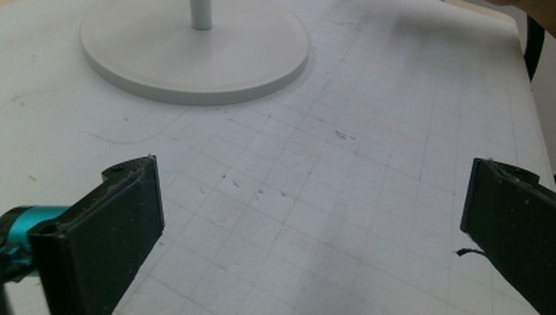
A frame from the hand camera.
Q: The surface at 365,25 or the surface at 241,52: which one is farther away from the camera?
A: the surface at 365,25
Q: camera to the surface at 439,57 distance pls
A: 13.8 in
Q: What depth does the camera see the surface at 105,71 at?
A: 9.5 in
Q: How far from the camera would you say the surface at 278,224 is?
A: 7.2 in
Q: From where the camera is, is the surface at 386,44 the more distant one compared to the surface at 386,217?
A: yep
Q: How far would I have to move to get from the surface at 278,224 to the surface at 105,71 in a straight line?
A: 7.0 in
Q: Using depth, how far is the surface at 386,44 from the surface at 365,25?
A: 1.7 in
